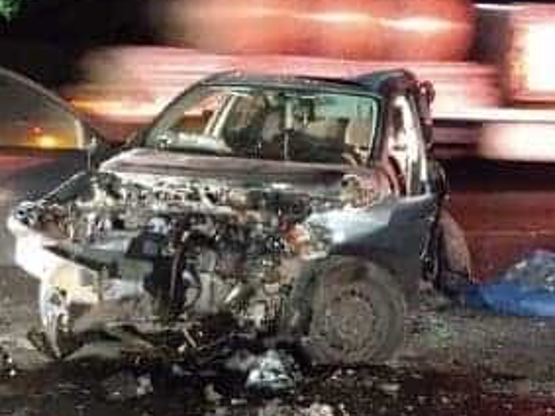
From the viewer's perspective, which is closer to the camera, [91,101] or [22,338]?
[22,338]

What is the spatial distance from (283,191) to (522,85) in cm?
1685

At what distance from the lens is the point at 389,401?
8.51m

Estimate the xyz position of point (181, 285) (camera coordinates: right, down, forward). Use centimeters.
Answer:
(-55, 44, 889)

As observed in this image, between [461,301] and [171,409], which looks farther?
[461,301]

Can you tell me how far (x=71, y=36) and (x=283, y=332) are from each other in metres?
53.7

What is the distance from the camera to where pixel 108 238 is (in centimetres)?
910

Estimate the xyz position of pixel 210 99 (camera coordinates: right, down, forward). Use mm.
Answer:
(-468, -764, 10902)

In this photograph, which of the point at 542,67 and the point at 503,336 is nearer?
the point at 503,336

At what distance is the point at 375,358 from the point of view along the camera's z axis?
926 centimetres

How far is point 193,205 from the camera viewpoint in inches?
355

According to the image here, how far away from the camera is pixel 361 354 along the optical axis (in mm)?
9193

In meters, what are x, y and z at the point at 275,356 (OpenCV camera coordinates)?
(-0.01, 0.85, 8.89)

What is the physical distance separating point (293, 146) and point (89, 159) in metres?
1.34

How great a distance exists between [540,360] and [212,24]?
1660cm

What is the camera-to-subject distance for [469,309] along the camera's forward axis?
11456 mm

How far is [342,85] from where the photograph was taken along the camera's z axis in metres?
10.2

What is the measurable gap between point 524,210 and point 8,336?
31.5ft

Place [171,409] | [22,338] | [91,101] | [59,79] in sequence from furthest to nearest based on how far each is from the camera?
1. [59,79]
2. [91,101]
3. [22,338]
4. [171,409]

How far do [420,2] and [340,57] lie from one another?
1.73 m

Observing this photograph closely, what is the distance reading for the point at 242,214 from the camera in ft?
29.5

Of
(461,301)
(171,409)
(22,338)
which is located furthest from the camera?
(461,301)

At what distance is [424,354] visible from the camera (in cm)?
984
